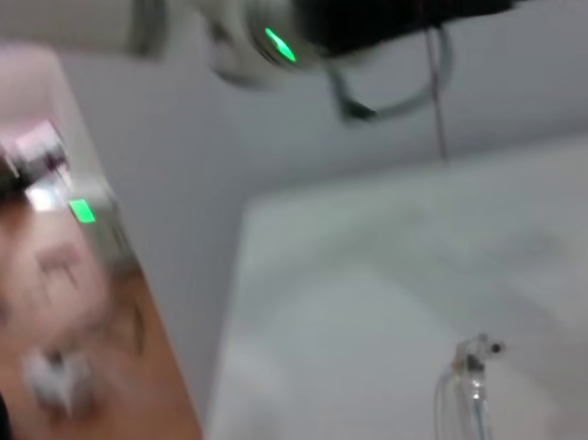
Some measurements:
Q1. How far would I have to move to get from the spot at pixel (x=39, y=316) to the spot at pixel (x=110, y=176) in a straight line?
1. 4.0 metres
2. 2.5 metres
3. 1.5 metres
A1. 3.

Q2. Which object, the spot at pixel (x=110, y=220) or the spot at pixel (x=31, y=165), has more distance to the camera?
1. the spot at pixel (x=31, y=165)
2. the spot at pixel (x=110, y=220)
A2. 1.

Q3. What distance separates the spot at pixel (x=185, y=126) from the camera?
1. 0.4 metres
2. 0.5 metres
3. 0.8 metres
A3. 3.

